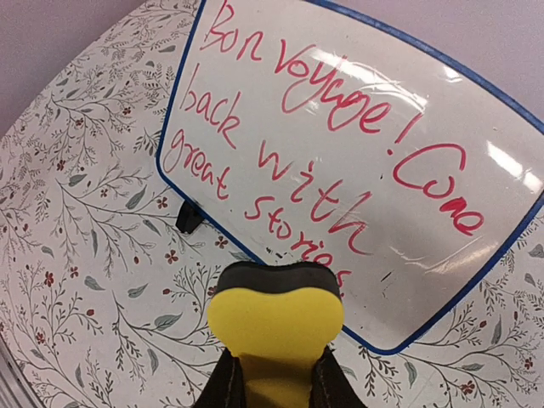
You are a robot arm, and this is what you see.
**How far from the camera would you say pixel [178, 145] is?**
Depth: 267 mm.

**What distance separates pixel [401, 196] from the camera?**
Roughly 171 mm from the viewpoint.

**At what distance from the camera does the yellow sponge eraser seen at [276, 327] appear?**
Somewhere near 75 mm.

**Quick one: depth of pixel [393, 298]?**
About 191 mm from the camera.

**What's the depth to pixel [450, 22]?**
About 319 mm from the camera.

